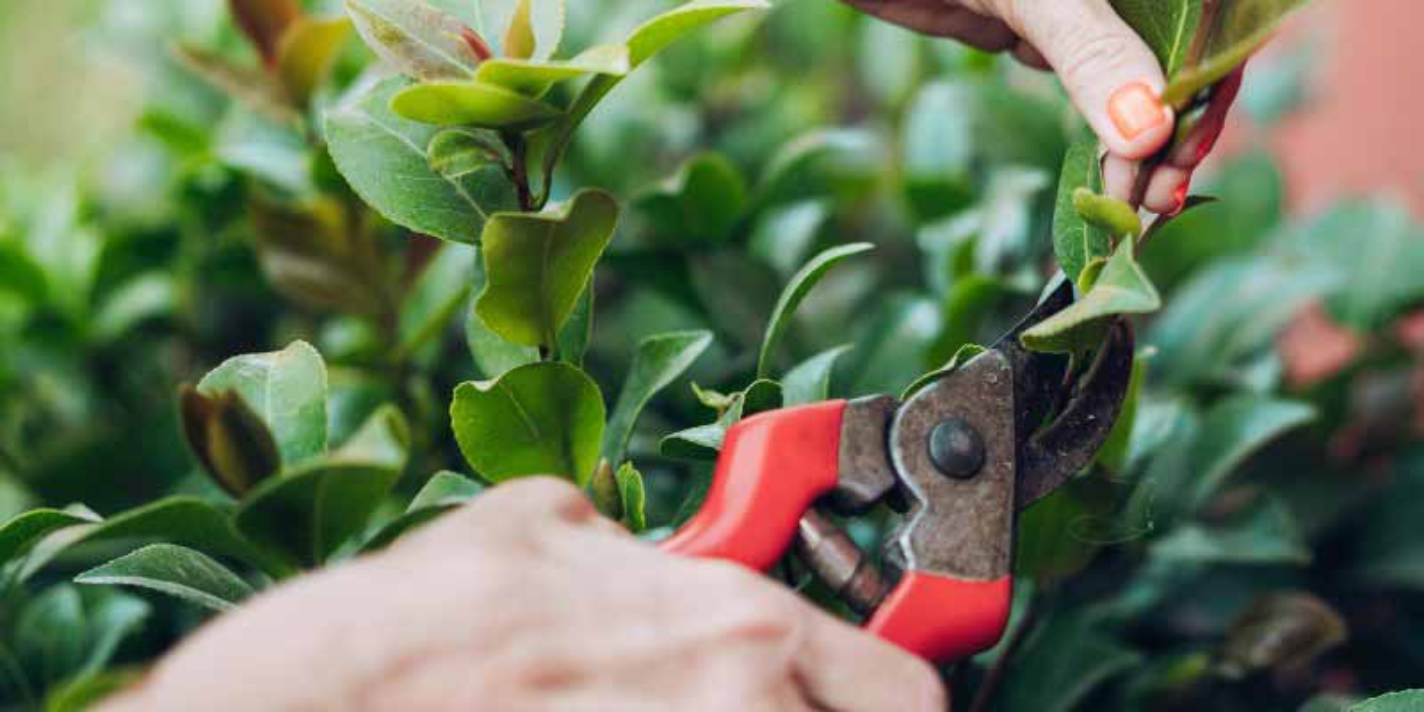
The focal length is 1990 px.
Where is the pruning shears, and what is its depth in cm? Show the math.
Position in the image: (919, 477)
Opposite edges: (673, 552), (1125, 396)
Size in pixels = √((1125 - 673)² + (552 - 396)²) = 478 px
Physical size ≈ 12.1 cm
Depth = focal length × physical size / size in pixels = 1990 × 12.1 / 478 = 50.4 cm
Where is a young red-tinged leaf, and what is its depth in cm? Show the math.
Position in the image: (310, 54)
Opposite edges: (287, 95), (330, 18)
Size in pixels = √((330 - 287)² + (95 - 18)²) = 88 px
Physical size ≈ 3.0 cm
Depth = focal length × physical size / size in pixels = 1990 × 3.0 / 88 = 67.8 cm
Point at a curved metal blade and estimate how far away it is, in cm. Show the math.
Position in the image: (1079, 420)
Opposite edges: (1020, 508), (1131, 326)
Size in pixels = √((1131 - 1020)² + (508 - 326)²) = 213 px
Physical size ≈ 5.7 cm
Depth = focal length × physical size / size in pixels = 1990 × 5.7 / 213 = 53.3 cm
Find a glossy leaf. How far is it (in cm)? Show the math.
Position in the image: (410, 171)
Opposite edges: (330, 113), (483, 223)
Size in pixels = √((483 - 330)² + (223 - 113)²) = 188 px
Physical size ≈ 5.0 cm
Depth = focal length × physical size / size in pixels = 1990 × 5.0 / 188 = 52.9 cm
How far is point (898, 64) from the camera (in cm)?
88.3
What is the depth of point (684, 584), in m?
0.441
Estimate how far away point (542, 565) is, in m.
0.432
